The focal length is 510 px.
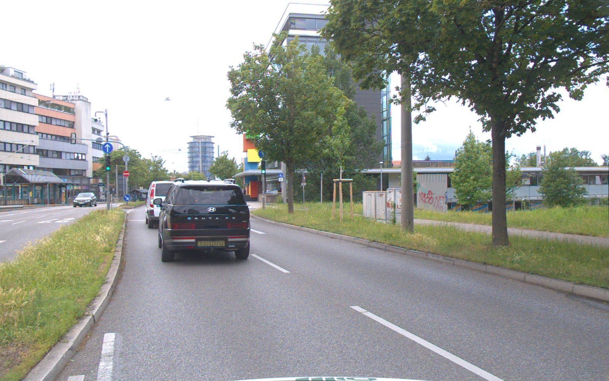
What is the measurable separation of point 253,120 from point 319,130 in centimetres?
419

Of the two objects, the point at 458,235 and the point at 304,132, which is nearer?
the point at 458,235

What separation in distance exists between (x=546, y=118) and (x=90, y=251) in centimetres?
1007

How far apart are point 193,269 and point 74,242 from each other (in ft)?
8.76

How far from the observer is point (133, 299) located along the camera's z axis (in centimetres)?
728

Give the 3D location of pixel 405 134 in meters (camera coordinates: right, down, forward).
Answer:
(2.96, -1.55, 15.82)

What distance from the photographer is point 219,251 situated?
34.7 feet

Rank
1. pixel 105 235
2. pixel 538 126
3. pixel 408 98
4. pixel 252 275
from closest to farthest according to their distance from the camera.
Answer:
pixel 252 275 < pixel 538 126 < pixel 105 235 < pixel 408 98

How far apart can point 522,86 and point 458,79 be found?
132 cm

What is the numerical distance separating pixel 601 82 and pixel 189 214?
10.8 meters

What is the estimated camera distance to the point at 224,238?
1024 centimetres

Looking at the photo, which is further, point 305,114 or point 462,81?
point 305,114

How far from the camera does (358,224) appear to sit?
18109 millimetres

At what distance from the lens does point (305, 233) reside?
18.3 meters

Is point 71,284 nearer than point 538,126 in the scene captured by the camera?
Yes

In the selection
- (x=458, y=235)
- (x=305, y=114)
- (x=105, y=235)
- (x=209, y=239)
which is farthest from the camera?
(x=305, y=114)

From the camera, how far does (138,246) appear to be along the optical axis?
14.0 meters

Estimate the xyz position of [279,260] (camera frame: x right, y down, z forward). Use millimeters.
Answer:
(-652, 1536, 11329)

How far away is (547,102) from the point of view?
1119 centimetres

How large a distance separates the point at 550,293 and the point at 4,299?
297 inches

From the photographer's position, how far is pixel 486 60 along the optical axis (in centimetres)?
1119

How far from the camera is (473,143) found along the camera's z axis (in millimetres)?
48735

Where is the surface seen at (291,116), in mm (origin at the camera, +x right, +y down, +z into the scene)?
(-924, -3464, 26137)
